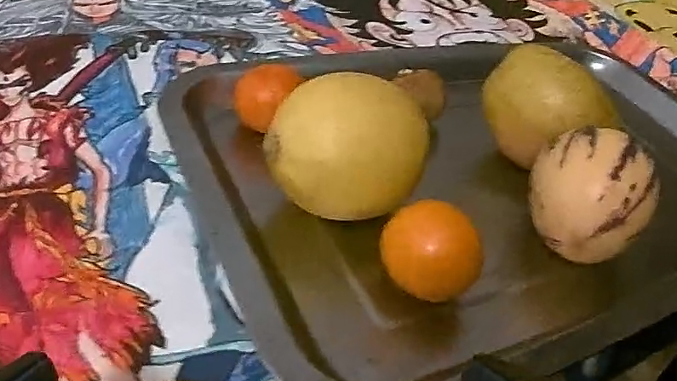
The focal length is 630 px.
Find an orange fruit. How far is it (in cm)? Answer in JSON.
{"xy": [430, 244], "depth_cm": 19.7}
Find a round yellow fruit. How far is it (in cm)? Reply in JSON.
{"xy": [345, 143], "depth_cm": 21.2}
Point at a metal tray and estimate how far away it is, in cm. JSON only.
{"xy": [369, 355], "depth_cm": 19.7}
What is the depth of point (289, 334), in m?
0.180
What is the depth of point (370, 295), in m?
0.219
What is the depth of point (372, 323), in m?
0.209
